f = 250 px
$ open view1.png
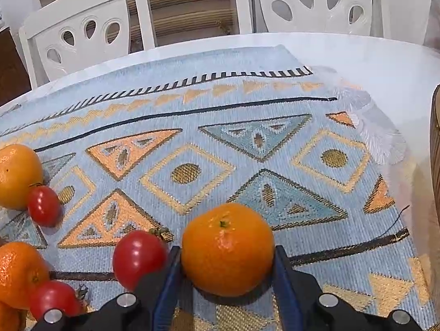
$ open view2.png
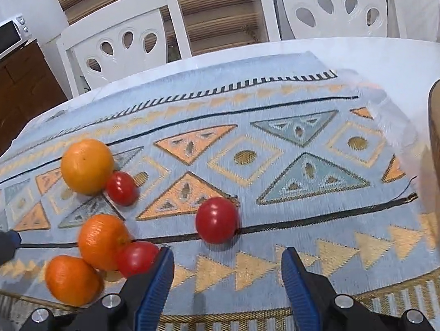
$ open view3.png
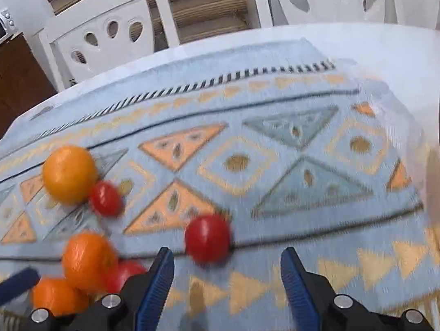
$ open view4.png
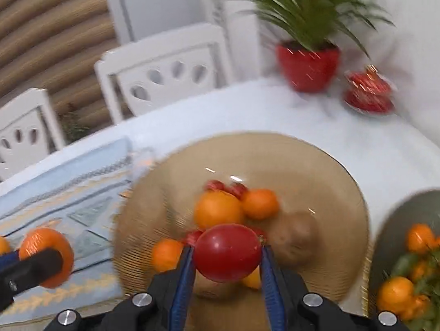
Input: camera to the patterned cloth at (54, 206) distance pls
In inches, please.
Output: 14.7
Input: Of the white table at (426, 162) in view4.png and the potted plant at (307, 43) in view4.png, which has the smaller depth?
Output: white table
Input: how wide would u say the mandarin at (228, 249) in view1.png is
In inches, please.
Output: 1.6
